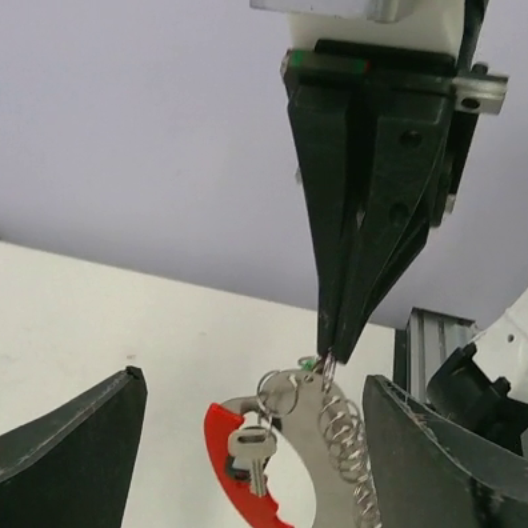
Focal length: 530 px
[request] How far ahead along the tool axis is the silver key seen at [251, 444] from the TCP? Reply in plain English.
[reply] Around 1.6 inches to go.
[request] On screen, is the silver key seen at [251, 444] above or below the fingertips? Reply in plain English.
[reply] The silver key seen at [251, 444] appears below the fingertips in the picture.
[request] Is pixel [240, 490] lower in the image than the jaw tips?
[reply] Yes.
